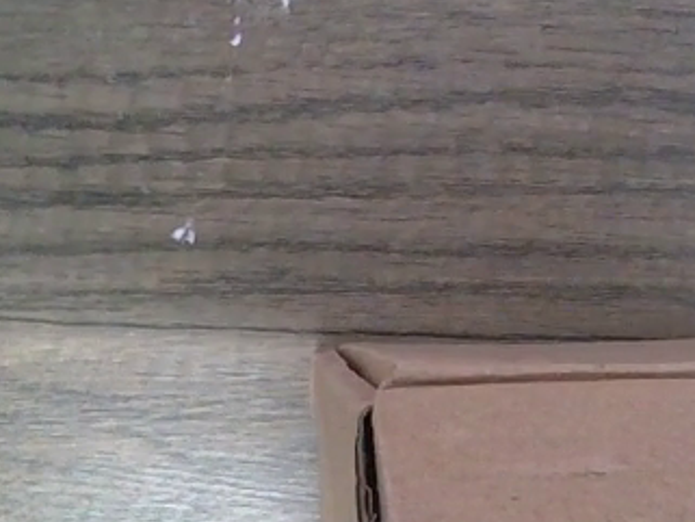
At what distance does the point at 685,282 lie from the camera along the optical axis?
0.210 meters

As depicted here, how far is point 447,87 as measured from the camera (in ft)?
0.676

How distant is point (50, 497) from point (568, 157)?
14.7 cm

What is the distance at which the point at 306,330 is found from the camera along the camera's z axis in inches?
7.99

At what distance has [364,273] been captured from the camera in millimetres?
204

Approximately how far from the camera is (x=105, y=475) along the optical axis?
19.9 cm

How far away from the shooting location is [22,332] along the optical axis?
19.8 cm

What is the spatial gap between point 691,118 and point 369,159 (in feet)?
0.272

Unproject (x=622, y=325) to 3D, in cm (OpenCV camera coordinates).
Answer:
(6.9, 1.6, 20.8)

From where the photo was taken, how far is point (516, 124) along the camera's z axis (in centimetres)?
20.7

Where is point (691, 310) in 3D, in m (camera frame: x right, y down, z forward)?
(0.087, 0.013, 0.209)

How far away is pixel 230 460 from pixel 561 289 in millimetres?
90

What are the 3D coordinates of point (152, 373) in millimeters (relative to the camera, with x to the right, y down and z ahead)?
(-45, 26, 200)

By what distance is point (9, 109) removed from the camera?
0.652 feet

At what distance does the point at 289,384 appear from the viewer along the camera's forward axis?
20.2cm

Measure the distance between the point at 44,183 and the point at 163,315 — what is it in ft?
0.133

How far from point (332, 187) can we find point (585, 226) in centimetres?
6.3
